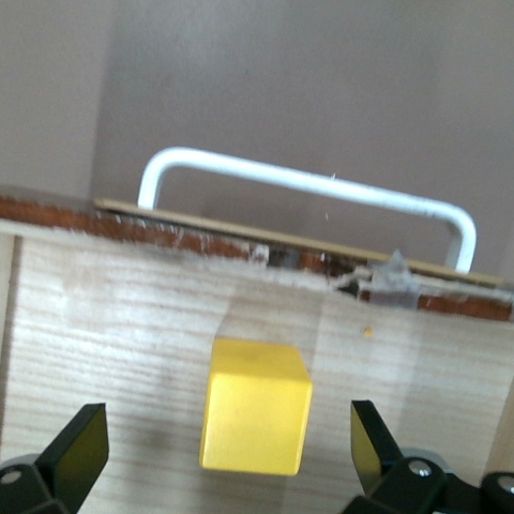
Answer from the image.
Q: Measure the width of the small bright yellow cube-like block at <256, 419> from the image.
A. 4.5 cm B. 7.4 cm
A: A
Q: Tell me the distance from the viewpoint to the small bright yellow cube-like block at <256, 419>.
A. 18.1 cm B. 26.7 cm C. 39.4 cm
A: A
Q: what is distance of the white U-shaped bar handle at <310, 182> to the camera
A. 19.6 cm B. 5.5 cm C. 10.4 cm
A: A
